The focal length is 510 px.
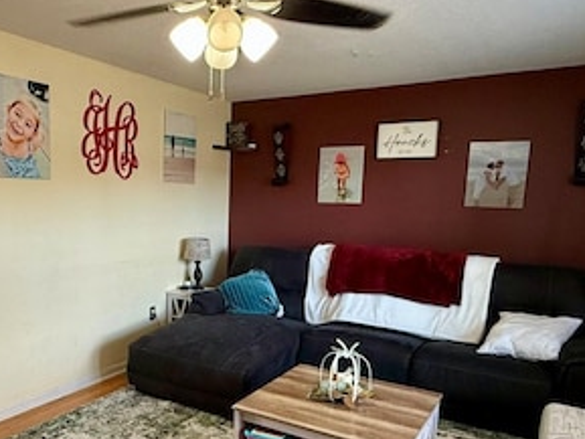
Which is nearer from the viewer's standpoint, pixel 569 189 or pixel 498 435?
pixel 498 435

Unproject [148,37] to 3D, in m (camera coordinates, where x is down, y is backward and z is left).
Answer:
(-1.05, -3.05, 0.87)

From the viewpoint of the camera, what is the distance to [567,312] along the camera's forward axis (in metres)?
3.72

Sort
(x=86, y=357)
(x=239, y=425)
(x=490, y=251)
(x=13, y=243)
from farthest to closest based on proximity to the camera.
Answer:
(x=490, y=251) → (x=86, y=357) → (x=13, y=243) → (x=239, y=425)

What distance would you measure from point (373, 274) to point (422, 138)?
116cm

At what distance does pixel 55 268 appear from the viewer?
10.7ft

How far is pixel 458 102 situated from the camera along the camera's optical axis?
14.2 ft

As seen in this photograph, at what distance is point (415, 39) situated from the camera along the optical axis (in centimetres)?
326

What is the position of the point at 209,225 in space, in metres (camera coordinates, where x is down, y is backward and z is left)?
(0.08, -4.96, 0.85)

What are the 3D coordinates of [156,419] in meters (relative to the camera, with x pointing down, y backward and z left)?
(1.25, -2.98, 0.85)

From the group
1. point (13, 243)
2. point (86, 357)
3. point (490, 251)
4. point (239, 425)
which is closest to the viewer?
point (239, 425)

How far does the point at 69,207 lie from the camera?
3354mm

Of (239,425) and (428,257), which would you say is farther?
(428,257)

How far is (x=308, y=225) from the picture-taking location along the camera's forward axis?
485 cm

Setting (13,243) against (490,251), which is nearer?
(13,243)

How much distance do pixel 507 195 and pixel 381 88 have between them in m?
1.30

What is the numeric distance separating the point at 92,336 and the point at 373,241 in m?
2.49

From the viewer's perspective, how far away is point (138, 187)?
3986 mm

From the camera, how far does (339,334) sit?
12.2 feet

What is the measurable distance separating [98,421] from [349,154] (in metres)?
3.01

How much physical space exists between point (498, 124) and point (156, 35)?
260cm

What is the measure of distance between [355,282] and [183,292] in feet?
4.79

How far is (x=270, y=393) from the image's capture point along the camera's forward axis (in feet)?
8.09
